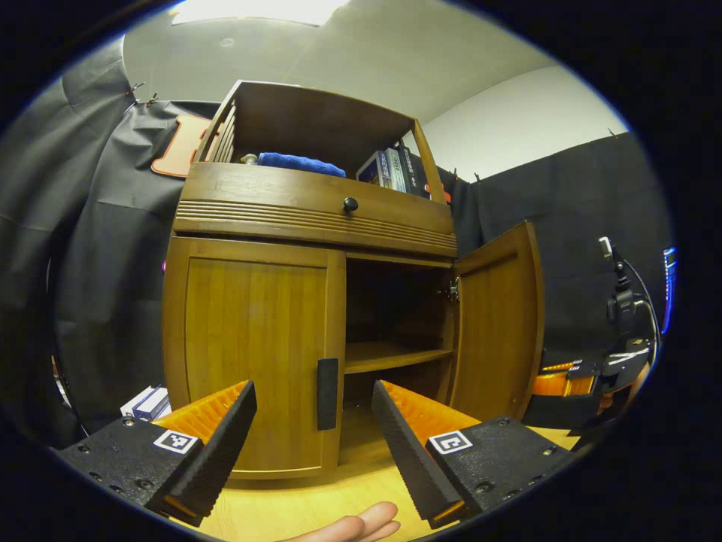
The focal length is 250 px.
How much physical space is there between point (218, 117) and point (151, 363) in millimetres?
772

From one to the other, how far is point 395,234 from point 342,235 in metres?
0.111

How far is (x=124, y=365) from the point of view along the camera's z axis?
14.48 inches

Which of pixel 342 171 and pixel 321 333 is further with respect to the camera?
pixel 342 171

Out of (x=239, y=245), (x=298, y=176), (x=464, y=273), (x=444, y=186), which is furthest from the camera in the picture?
(x=444, y=186)

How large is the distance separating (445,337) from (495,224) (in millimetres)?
987

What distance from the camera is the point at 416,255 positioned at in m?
0.467

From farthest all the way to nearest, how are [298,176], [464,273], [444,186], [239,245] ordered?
[444,186] → [464,273] → [298,176] → [239,245]

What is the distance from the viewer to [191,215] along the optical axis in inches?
10.75

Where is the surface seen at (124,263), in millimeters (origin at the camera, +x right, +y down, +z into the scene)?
(-622, -27, 407)

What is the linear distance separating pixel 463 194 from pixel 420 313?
3.325ft

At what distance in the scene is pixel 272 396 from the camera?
27.5cm

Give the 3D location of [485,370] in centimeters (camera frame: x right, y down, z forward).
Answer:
(25.2, 21.2, 38.6)

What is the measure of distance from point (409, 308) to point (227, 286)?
19.63 inches

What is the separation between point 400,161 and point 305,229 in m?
0.483

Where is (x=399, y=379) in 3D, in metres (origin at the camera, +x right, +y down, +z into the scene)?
(0.130, 0.363, 0.652)

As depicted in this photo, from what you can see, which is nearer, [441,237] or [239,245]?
[239,245]

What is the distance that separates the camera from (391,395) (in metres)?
0.127

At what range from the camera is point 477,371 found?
0.404 meters

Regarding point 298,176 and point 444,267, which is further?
point 444,267

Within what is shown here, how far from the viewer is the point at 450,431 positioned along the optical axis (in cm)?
8.2

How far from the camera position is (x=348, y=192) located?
41.8 centimetres

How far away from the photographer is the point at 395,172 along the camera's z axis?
2.115 ft
